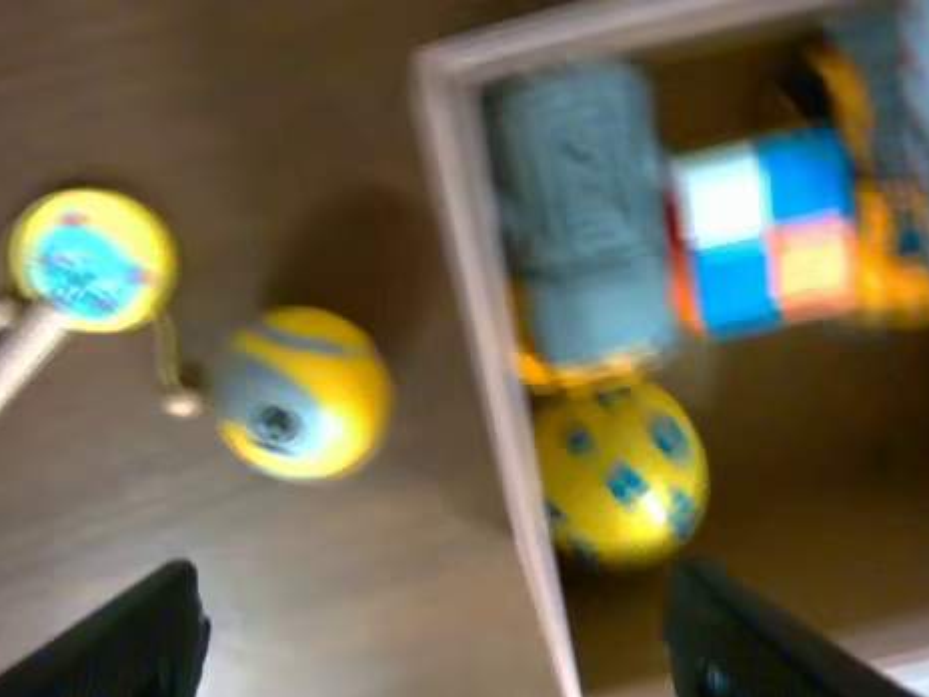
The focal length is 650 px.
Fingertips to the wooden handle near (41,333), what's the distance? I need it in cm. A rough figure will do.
20 cm.

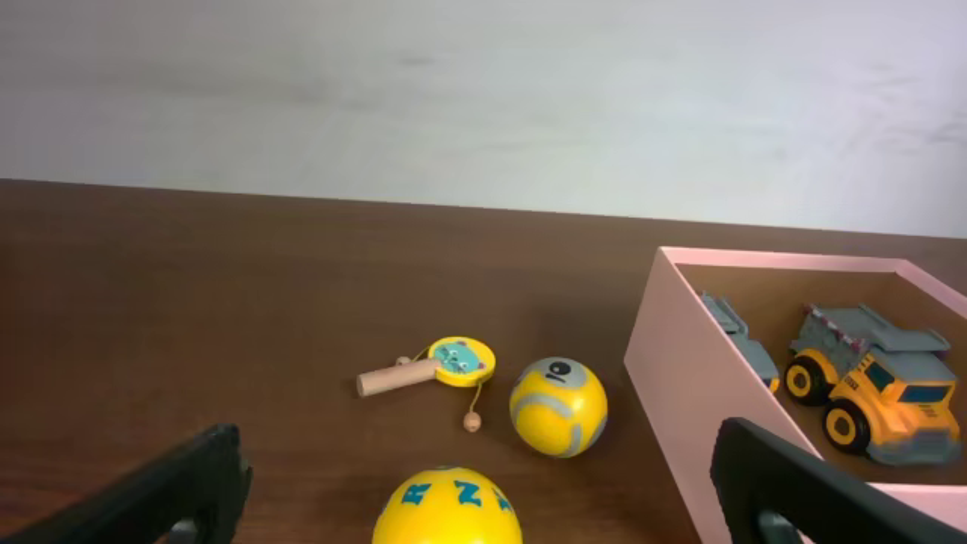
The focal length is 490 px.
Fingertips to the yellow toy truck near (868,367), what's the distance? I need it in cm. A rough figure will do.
32 cm.

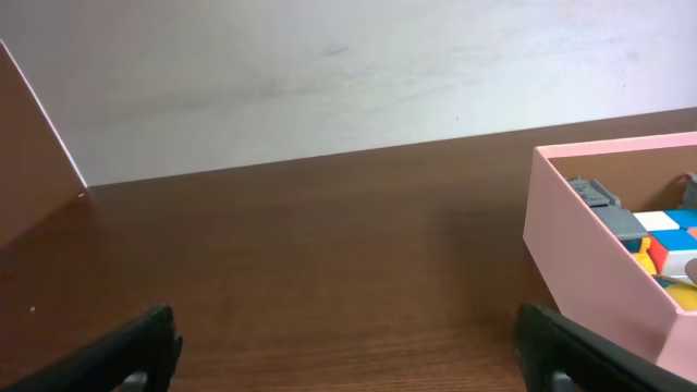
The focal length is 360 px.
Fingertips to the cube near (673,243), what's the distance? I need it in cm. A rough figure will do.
29 cm.

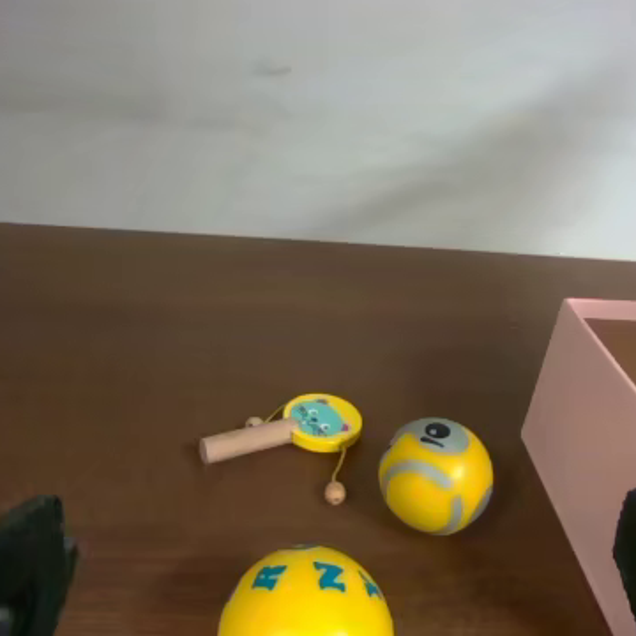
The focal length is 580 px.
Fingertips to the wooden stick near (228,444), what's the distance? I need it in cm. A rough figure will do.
24 cm.

